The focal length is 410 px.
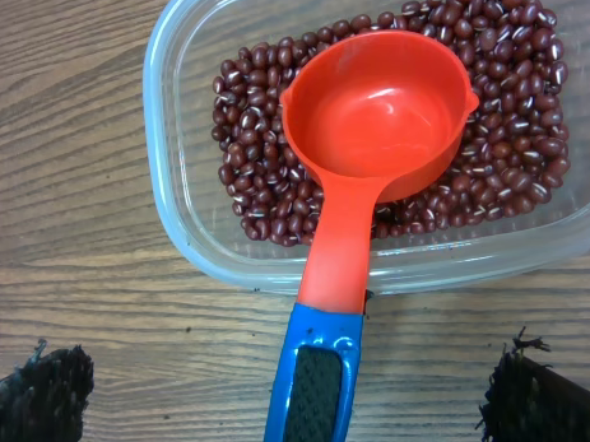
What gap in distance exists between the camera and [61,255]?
0.251 meters

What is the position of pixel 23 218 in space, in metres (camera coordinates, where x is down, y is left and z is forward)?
(-0.002, 0.172, 0.260)

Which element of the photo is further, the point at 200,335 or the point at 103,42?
the point at 103,42

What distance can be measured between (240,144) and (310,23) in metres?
0.081

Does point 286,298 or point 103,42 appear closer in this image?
point 286,298

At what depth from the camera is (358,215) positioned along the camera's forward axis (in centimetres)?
12.6

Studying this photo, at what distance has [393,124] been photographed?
6.58 inches

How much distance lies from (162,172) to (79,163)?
0.133 metres

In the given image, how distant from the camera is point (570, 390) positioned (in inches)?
2.86

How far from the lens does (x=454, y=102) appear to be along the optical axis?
145 mm

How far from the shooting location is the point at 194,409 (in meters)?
0.223

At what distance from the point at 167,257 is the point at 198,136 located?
0.299ft

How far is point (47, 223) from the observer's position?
255mm

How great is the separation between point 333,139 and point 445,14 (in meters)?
0.063

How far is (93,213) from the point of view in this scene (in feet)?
0.804

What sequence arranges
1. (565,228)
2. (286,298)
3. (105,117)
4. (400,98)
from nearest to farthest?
(565,228) < (400,98) < (286,298) < (105,117)

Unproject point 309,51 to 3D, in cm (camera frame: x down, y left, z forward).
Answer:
(-7.2, -0.6, 17.6)

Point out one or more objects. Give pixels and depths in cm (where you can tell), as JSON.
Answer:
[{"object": "clear plastic container", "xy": [177, 236]}, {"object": "orange-red scoop", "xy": [381, 115], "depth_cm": 16.9}]
